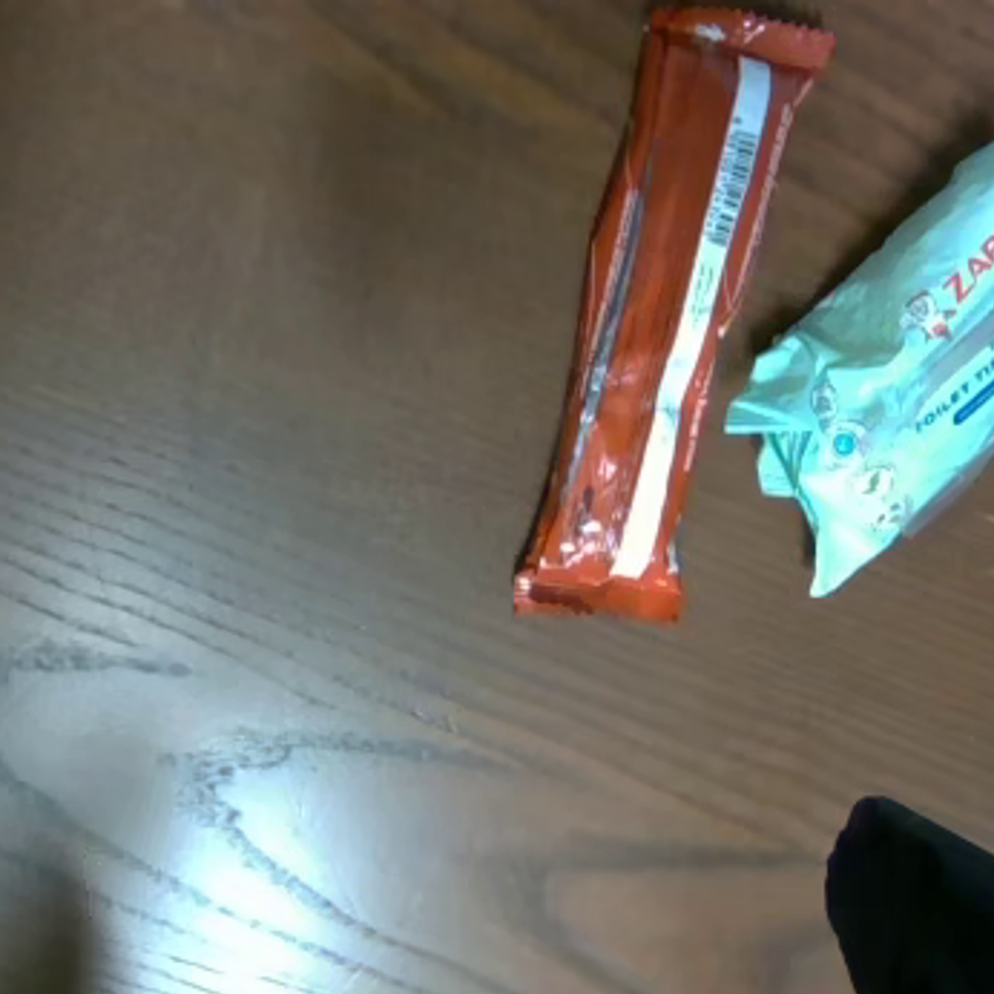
Question: Teleop check — nudging the hand 30 cm forward, would it still be short of the teal pack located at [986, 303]?
Answer: No

Question: Which way, and how far, should the hand shift sideways to be centered on the teal pack, in centimeters? Use a full sentence.
Answer: The arm's lateral step to align the jaws with the teal pack is 16.0 cm to the right.

Question: tell me up or down in the wrist image to point at the teal pack
Use a full sentence.
Answer: In the wrist camera image, pointing straight at the teal pack requires the gripper to move up.

